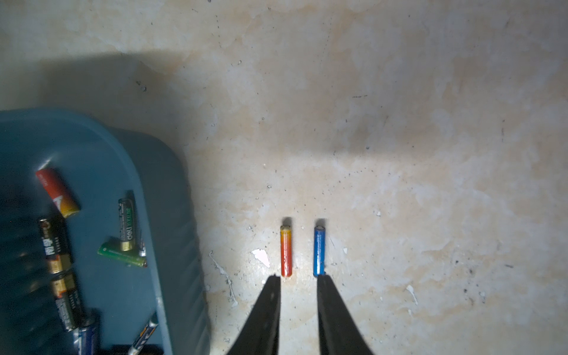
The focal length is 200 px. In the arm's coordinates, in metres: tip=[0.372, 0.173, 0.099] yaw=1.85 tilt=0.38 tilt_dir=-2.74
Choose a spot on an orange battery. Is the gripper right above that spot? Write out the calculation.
Orange battery: at (285, 230)
Spot straight below the gripper: (294, 225)
Gap right in the image ≈ -0.008 m
Gap up in the image ≈ -0.001 m
Image right, in the arm's axes = (cos(yaw), sin(yaw)) = (cos(1.85), sin(1.85)) = (-0.276, 0.961)
Image up, in the arm's axes = (-sin(yaw), cos(yaw)) = (-0.961, -0.276)
Move = gap right × image right + gap up × image up = -0.008 × (-0.276, 0.961) + (-0.001) × (-0.961, -0.276) = (0.003, -0.007) m
New position = tip + move = (0.372, 0.173) + (0.003, -0.007) = (0.375, 0.166) m
Distance to move = √(0.003² + (-0.007)²) = 0.008 m
Lined up (within 0.02 m)? 0.008 < 0.02, so yes
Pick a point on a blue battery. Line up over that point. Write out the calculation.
Blue battery: at (318, 231)
Spot straight below the gripper: (294, 225)
Gap right in the image ≈ 0.021 m
Gap up in the image ≈ -0.002 m
Image right, in the arm's axes = (cos(yaw), sin(yaw)) = (cos(1.85), sin(1.85)) = (-0.276, 0.961)
Image up, in the arm's axes = (-sin(yaw), cos(yaw)) = (-0.961, -0.276)
Move = gap right × image right + gap up × image up = 0.021 × (-0.276, 0.961) + (-0.002) × (-0.961, -0.276) = (-0.004, 0.021) m
New position = tip + move = (0.372, 0.173) + (-0.004, 0.021) = (0.368, 0.194) m
Distance to move = √((-0.004)² + 0.021²) = 0.021 m
Already lined up (within 0.02 m)? 0.021 ≥ 0.02, so no
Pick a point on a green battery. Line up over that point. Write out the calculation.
Green battery: at (125, 202)
Spot straight below the gripper: (294, 225)
Gap right in the image ≈ -0.147 m
Gap up in the image ≈ 0.019 m
Image right, in the arm's axes = (cos(yaw), sin(yaw)) = (cos(1.85), sin(1.85)) = (-0.276, 0.961)
Image up, in the arm's axes = (-sin(yaw), cos(yaw)) = (-0.961, -0.276)
Move = gap right × image right + gap up × image up = -0.147 × (-0.276, 0.961) + 0.019 × (-0.961, -0.276) = (0.022, -0.147) m
New position = tip + move = (0.372, 0.173) + (0.022, -0.147) = (0.394, 0.026) m
Distance to move = √(0.022² + (-0.147)²) = 0.149 m
Already lined up (within 0.02 m)? 0.149 ≥ 0.02, so no
